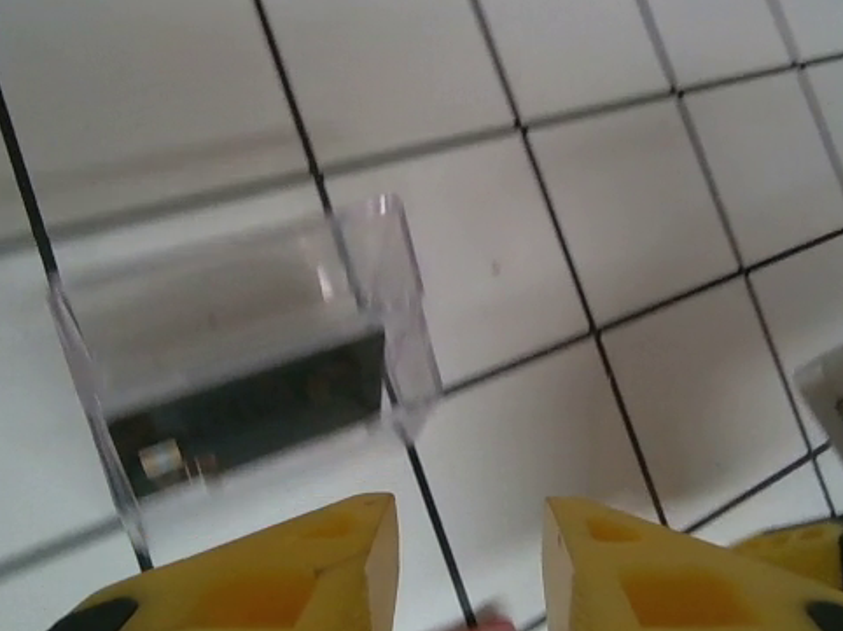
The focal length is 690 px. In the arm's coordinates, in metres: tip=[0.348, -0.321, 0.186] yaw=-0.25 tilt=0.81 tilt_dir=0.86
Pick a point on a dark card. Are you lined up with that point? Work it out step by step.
Dark card: pixel (245, 404)
Going straight down, the gripper lands at: (262, 478)
Offset right in the picture: about -0.013 m
Offset up in the picture: about 0.024 m
Picture right, in the arm's axes = (cos(yaw), sin(yaw)) = (cos(-0.25), sin(-0.25)) = (0.969, -0.247)
Picture up, in the arm's axes = (-sin(yaw), cos(yaw)) = (0.247, 0.969)
Move = offset right * picture right + offset up * picture up = -0.013 * (0.969, -0.247) + 0.024 * (0.247, 0.969) = (-0.007, 0.026) m
Target = tip + move = (0.348, -0.321) + (-0.007, 0.026) = (0.341, -0.295) m
Length of the move = sqrt((-0.007)^2 + 0.026^2) = 0.027 m
Lined up (within 0.02 m)? 0.027 >= 0.02, so no
